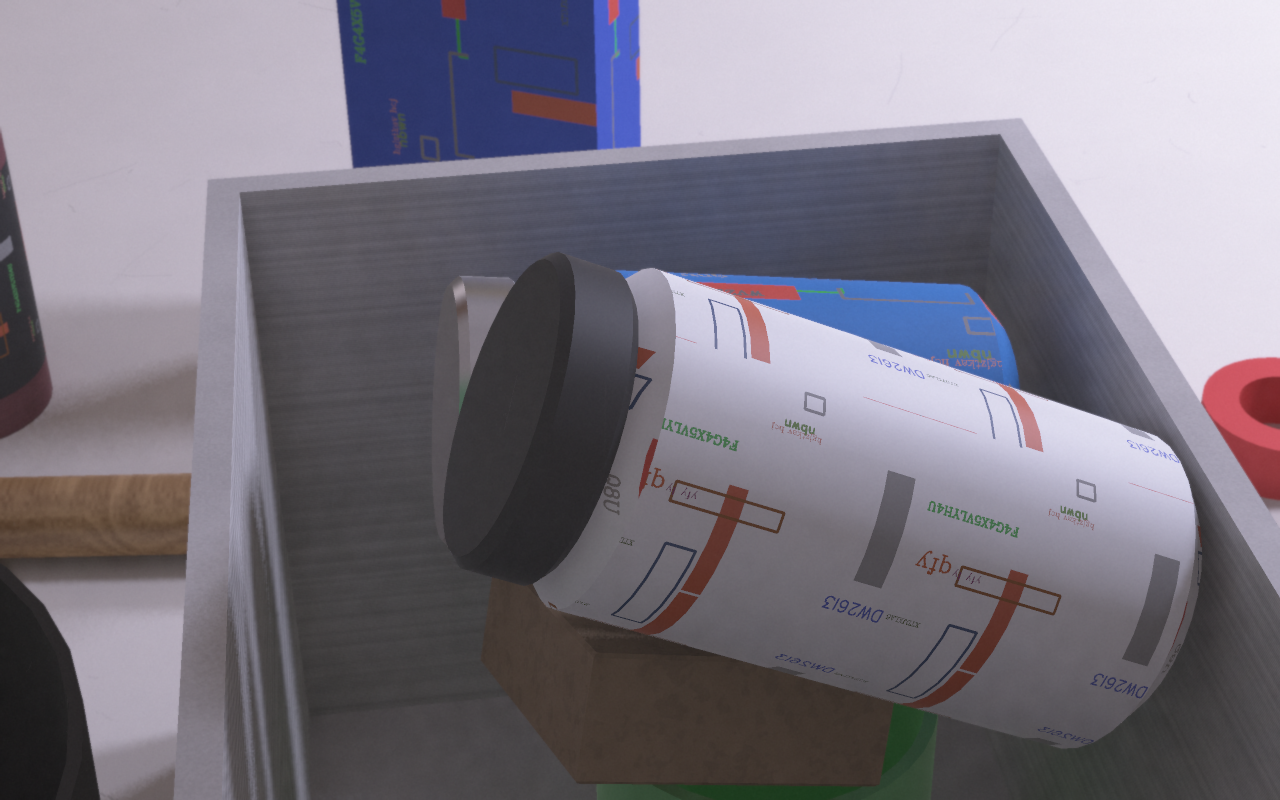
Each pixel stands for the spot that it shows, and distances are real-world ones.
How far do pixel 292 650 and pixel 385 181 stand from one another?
0.418 ft

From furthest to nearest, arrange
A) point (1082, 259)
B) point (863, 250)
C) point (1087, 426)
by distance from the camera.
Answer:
point (863, 250), point (1082, 259), point (1087, 426)

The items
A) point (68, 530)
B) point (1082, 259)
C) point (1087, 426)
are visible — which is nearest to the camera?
point (1087, 426)

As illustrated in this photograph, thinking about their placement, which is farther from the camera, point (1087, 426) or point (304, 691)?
point (304, 691)

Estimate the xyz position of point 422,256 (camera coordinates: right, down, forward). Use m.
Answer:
(-0.053, -0.035, 0.523)

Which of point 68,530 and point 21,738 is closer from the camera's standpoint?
point 21,738

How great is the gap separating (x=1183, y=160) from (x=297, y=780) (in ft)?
1.63

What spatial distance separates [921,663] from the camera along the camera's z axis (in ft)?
1.29

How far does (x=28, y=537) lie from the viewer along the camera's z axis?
25.62 inches

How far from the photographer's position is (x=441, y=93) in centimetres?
69.3

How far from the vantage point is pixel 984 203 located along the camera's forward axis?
0.54 meters

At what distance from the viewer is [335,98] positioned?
92.6cm

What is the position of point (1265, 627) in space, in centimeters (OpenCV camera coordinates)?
(11.3, 4.1, 38.7)

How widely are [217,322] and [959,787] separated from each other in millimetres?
243

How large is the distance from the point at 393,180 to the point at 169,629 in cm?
19.3

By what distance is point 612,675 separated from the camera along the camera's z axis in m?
0.42

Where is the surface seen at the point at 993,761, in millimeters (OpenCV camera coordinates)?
(96, 98, 583)

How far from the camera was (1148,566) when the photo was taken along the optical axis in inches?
15.60

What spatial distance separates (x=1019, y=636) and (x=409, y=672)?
0.812ft

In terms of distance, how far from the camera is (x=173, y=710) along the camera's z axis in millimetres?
608

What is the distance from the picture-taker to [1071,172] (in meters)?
0.86

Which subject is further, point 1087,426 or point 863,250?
point 863,250

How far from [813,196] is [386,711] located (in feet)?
0.63
